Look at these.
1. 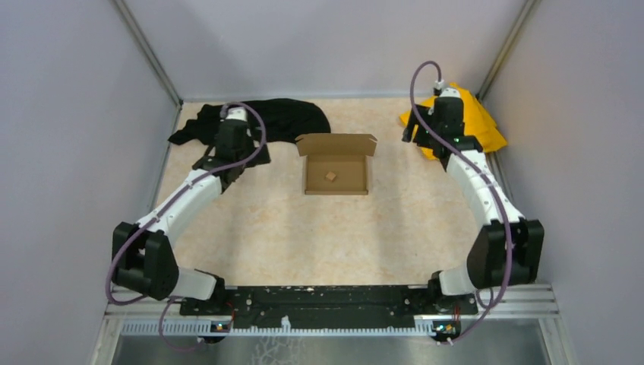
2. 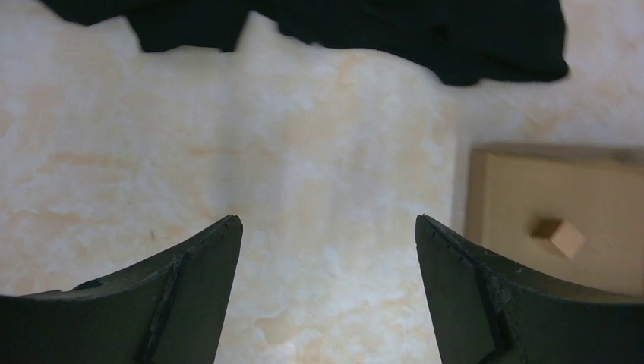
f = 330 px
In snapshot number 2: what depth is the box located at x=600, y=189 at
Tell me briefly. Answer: Estimated at 32.1 cm.
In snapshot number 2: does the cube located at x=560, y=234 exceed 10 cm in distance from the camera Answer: yep
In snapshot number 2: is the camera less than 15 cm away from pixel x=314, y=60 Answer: nope
